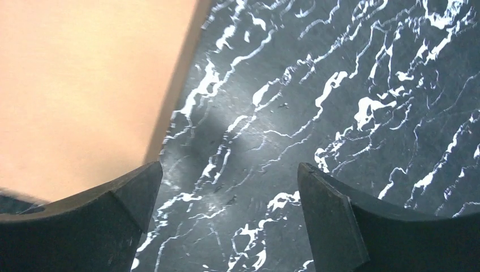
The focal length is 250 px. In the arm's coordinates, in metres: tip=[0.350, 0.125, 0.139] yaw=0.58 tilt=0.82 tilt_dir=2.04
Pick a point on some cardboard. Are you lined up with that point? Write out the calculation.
Cardboard: at (95, 55)
Where the gripper would land if it went straight down: (218, 147)
Error right in the picture ≈ -0.099 m
Error up in the picture ≈ 0.080 m
Picture right, in the arm's axes = (cos(yaw), sin(yaw)) = (cos(0.58), sin(0.58)) = (0.836, 0.548)
Picture up, in the arm's axes = (-sin(yaw), cos(yaw)) = (-0.548, 0.836)
Move = error right × picture right + error up × picture up = -0.099 × (0.836, 0.548) + 0.080 × (-0.548, 0.836) = (-0.127, 0.013) m
Goal = tip + move = (0.350, 0.125) + (-0.127, 0.013) = (0.223, 0.138) m
Length of the move = √((-0.127)² + 0.013²) = 0.128 m
Lined up (within 0.02 m)? 0.128 ≥ 0.02, so no
